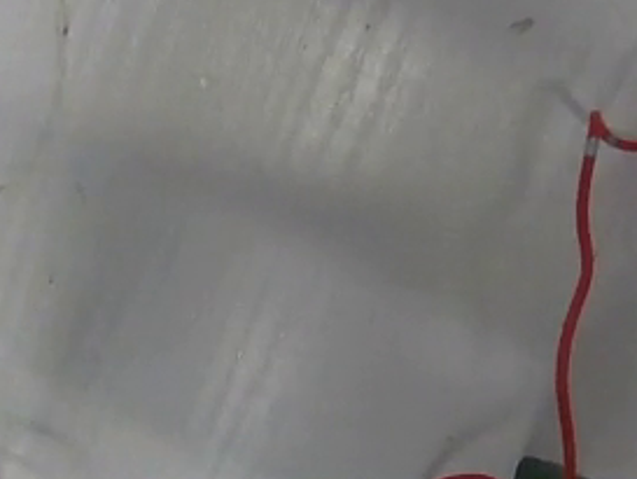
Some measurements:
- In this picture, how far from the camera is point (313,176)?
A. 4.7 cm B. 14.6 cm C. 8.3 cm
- B
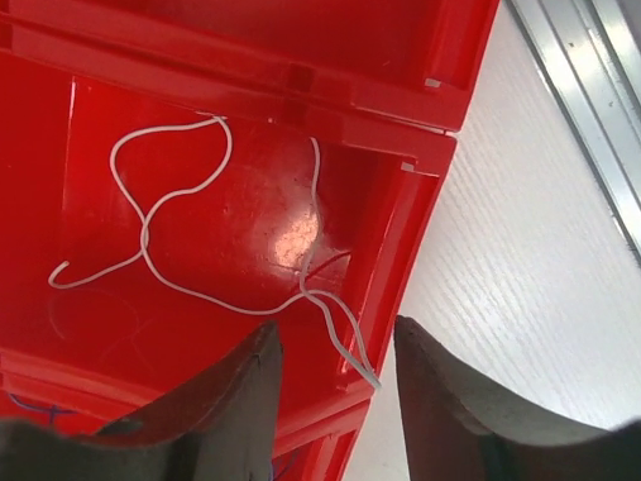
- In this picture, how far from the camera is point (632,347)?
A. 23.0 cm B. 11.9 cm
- A
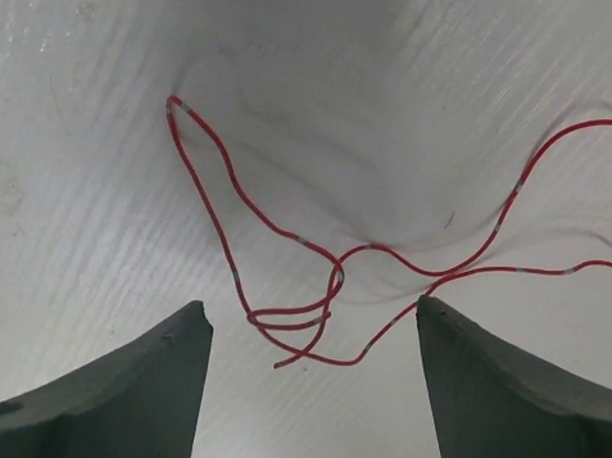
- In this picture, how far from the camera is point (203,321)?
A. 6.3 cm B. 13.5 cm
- B
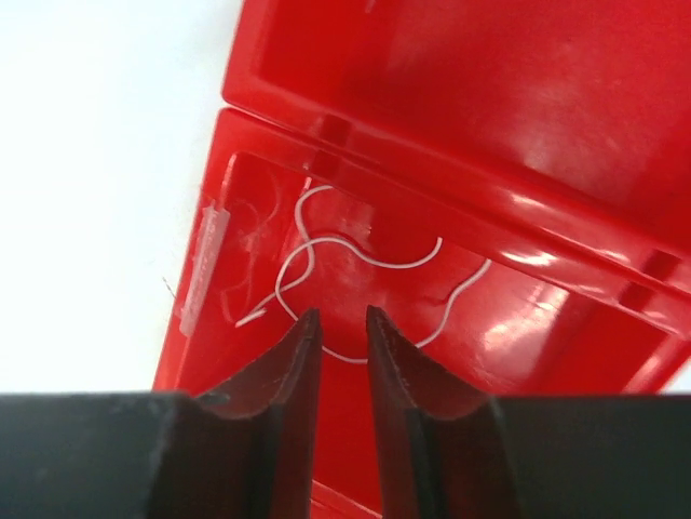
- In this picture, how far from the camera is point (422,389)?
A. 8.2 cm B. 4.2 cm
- A
